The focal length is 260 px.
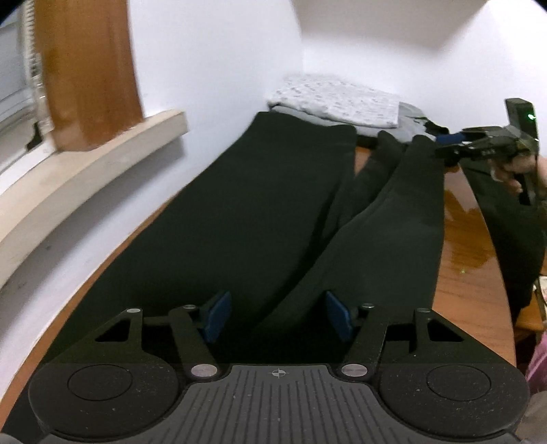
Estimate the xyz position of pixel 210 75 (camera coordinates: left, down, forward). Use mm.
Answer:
(101, -233, 319)

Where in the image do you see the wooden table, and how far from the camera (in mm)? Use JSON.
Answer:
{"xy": [468, 246], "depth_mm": 231}

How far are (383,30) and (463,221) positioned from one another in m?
0.57

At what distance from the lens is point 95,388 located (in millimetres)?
43

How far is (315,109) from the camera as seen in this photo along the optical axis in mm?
457

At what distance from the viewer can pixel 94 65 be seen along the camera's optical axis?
14.3 centimetres

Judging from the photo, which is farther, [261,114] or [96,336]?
[261,114]

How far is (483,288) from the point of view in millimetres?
186

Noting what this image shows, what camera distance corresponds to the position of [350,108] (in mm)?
459

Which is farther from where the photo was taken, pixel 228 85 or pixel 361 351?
pixel 228 85

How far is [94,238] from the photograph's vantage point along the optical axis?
215 millimetres

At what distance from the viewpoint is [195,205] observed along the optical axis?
0.878 feet

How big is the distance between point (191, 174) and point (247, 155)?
8.4cm

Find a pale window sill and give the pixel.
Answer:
(85, 171)

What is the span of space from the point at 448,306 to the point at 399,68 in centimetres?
65.4

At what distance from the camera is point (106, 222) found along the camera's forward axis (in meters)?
0.23

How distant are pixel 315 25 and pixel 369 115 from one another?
0.36 metres

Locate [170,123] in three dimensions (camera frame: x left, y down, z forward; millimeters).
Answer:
(114, -115, 235)
